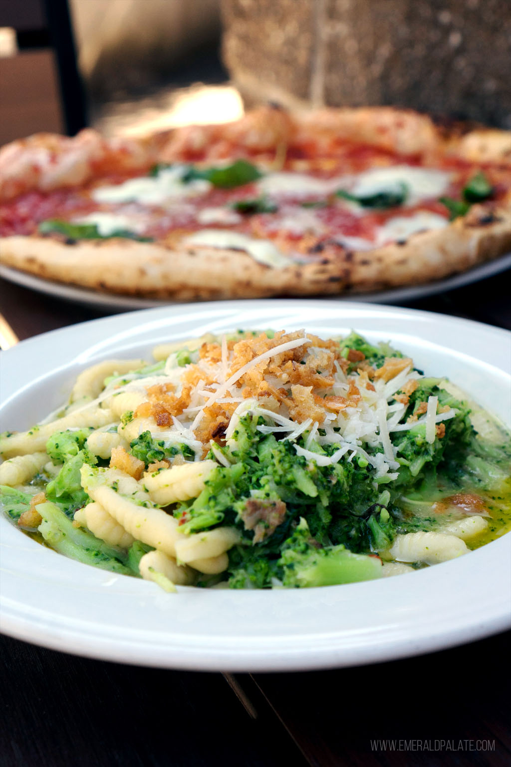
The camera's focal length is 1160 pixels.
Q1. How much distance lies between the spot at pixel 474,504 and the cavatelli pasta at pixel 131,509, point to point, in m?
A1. Roughly 0.143 meters in a straight line.

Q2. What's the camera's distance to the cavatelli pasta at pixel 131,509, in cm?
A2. I'd say 41.8 centimeters.

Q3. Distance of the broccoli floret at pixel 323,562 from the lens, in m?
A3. The depth is 0.393 meters.

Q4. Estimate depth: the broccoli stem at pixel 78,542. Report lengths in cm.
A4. Approximately 43.0 centimeters.

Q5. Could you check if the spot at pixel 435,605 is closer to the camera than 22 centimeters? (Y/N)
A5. N

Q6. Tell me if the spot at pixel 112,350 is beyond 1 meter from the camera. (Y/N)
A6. N

